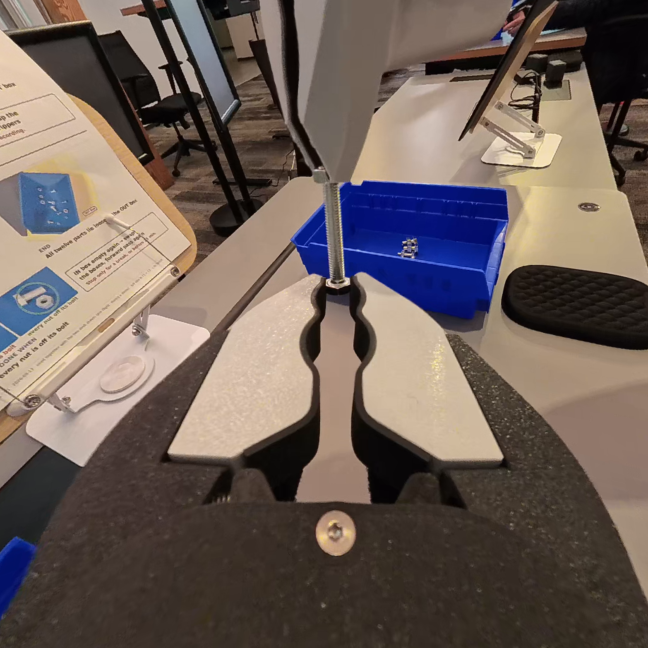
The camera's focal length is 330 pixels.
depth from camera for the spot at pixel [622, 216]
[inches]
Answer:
around 21.9 in
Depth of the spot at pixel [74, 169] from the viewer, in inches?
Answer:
around 14.4 in
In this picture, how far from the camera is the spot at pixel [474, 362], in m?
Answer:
around 0.085 m
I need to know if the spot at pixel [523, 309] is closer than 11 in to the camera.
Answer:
no
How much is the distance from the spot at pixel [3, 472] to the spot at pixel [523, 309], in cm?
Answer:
around 69.1 cm
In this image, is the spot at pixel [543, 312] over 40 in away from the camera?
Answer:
no
